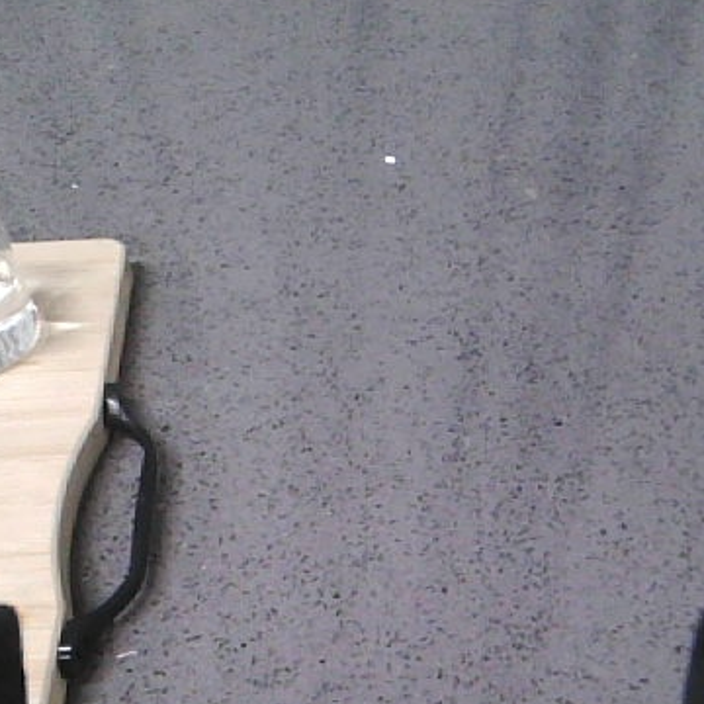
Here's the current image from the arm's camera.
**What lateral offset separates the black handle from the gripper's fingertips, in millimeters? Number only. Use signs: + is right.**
-86

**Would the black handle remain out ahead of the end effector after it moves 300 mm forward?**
No.

